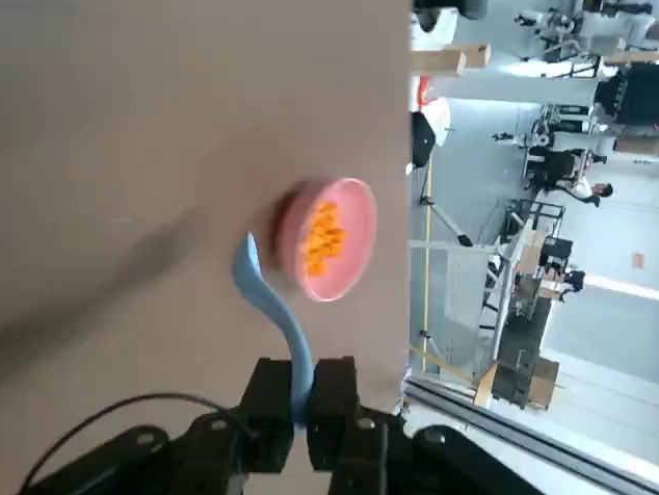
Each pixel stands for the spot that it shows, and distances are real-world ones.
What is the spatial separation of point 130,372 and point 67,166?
0.163 metres

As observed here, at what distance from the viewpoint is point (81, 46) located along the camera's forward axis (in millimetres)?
234

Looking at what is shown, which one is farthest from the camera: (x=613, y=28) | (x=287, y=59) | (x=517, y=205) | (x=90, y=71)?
(x=517, y=205)

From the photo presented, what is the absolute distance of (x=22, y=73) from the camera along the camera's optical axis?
8.45 inches

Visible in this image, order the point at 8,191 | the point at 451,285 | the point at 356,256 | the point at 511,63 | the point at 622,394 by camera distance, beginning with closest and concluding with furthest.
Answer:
the point at 8,191
the point at 356,256
the point at 451,285
the point at 511,63
the point at 622,394

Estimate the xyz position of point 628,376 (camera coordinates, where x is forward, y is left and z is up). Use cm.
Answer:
(462.1, -349.4, -151.4)

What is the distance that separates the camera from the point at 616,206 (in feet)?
20.390

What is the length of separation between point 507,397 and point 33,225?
336.7 cm

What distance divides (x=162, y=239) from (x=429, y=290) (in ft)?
10.556

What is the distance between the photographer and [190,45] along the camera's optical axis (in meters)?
0.291

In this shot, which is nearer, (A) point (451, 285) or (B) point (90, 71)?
(B) point (90, 71)

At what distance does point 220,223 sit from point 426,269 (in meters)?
3.098

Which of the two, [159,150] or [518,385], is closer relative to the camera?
[159,150]

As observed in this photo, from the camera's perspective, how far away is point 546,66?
4.736m

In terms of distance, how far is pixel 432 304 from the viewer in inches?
134.09

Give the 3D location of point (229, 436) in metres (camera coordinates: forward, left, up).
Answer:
(0.096, 0.024, -0.045)

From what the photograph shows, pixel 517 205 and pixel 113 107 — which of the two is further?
pixel 517 205

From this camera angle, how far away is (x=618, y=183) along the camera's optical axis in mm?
6402

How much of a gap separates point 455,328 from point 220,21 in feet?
10.013

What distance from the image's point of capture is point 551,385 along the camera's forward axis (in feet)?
9.428

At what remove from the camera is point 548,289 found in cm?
269.8

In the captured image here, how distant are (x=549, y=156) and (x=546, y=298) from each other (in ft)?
14.707

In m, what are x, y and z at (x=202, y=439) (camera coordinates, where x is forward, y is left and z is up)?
(0.094, 0.030, -0.045)
